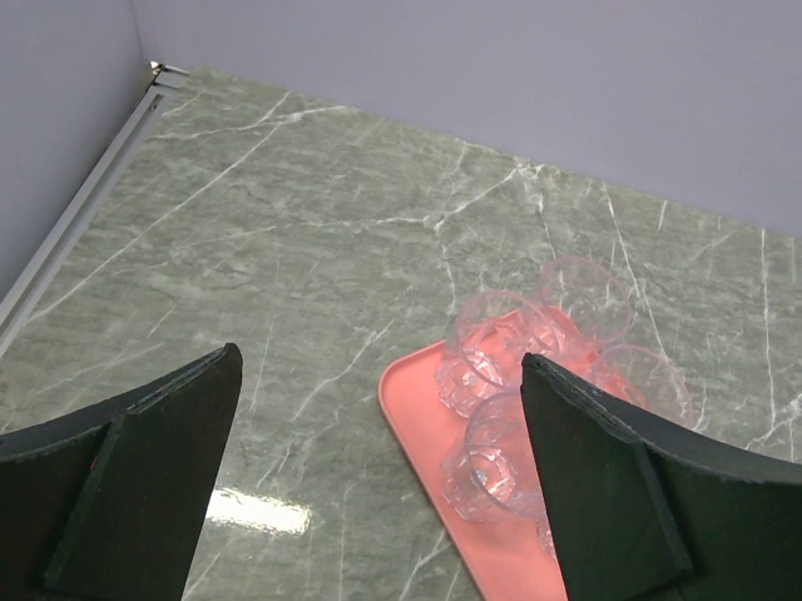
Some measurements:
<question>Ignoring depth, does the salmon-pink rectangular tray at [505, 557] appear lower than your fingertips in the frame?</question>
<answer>Yes.</answer>
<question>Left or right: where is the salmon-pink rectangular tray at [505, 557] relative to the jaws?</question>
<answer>Right.</answer>
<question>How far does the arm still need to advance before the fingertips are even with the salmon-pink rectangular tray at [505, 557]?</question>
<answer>7 mm.</answer>
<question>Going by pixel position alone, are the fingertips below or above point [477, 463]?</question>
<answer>Above.</answer>
